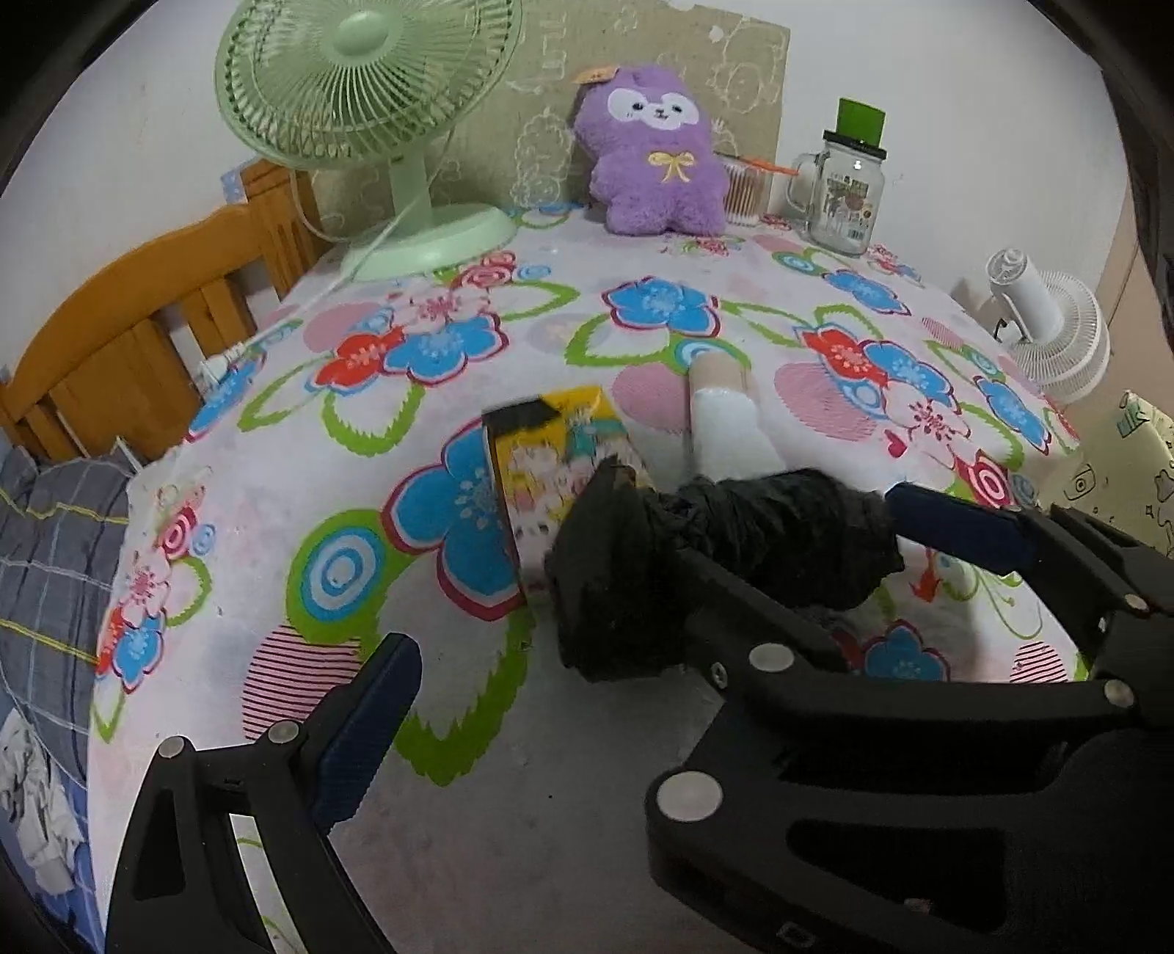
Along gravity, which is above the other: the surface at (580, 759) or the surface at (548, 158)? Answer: The surface at (548, 158).
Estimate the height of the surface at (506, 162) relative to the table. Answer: 58 mm.
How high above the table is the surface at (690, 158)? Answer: 79 mm.
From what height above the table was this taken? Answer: 133 mm.
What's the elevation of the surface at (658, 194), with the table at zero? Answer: 42 mm.
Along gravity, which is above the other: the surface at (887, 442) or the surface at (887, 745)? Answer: The surface at (887, 745).
